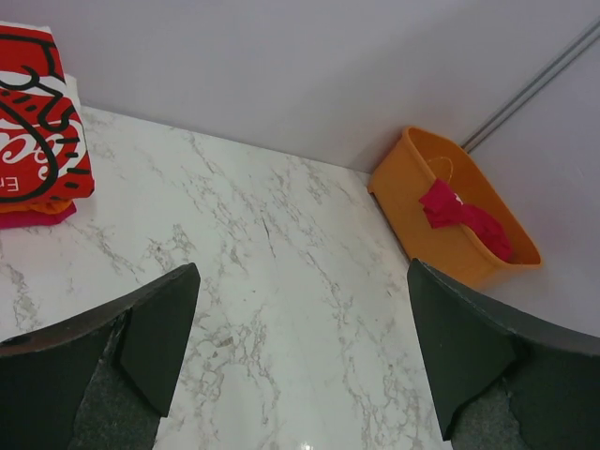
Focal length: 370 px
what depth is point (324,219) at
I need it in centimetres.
Approximately 73.3 cm.

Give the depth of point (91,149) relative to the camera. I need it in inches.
Roughly 21.0 in.

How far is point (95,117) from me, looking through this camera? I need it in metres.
About 0.572 m from the camera.

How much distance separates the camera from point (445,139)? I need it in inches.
Approximately 34.6 in.

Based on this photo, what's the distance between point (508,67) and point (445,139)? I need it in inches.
roughly 7.6 in

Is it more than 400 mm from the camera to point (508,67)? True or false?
true

